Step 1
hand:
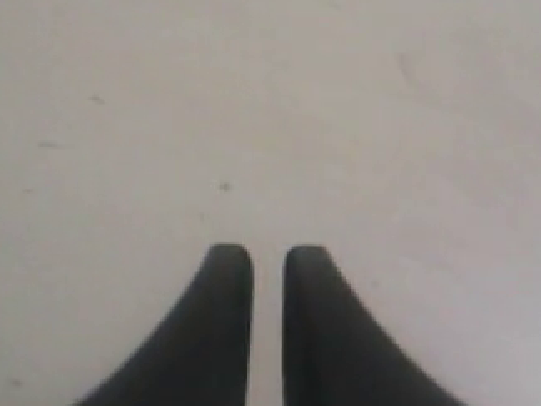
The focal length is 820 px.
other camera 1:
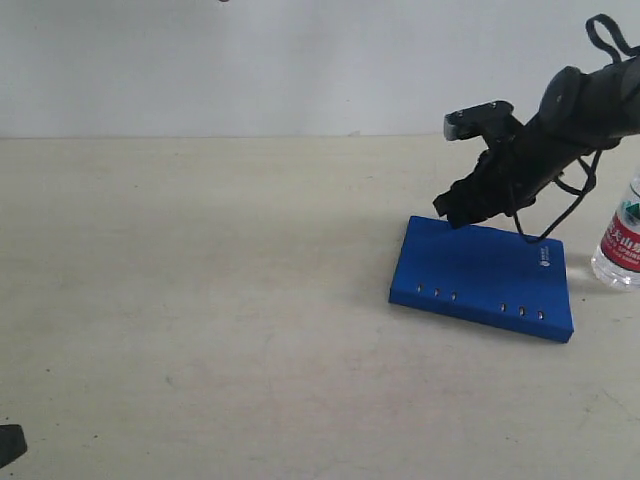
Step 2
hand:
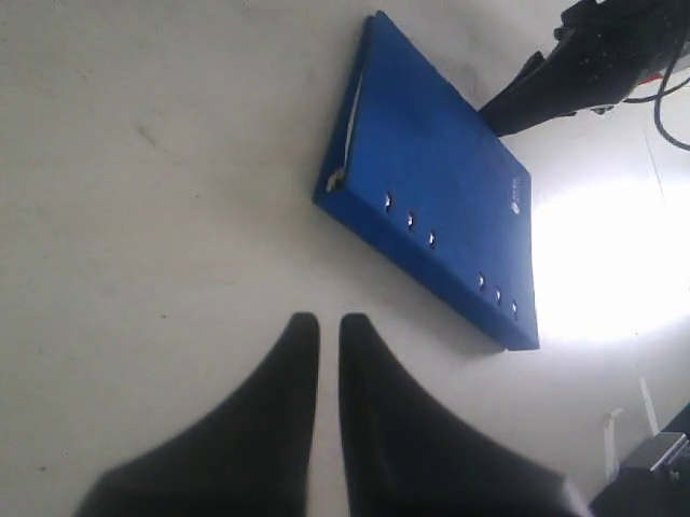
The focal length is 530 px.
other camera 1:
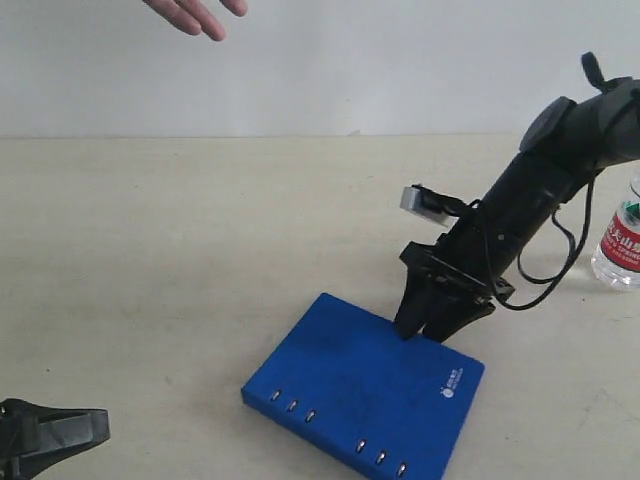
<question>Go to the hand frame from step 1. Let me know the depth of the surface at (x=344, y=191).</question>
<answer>It's 23.3 centimetres away.</answer>
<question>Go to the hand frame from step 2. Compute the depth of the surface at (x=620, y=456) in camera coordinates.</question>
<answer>Close to 39.7 centimetres.</answer>
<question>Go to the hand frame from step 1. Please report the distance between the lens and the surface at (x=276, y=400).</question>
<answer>I'd say 20.7 centimetres.</answer>
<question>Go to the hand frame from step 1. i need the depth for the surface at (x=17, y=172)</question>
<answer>Depth: 18.6 centimetres.</answer>
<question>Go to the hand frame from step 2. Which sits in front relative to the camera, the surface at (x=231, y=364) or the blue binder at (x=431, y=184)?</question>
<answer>The surface at (x=231, y=364) is closer to the camera.</answer>
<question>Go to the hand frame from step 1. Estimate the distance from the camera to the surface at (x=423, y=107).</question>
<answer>Depth: 25.4 centimetres.</answer>
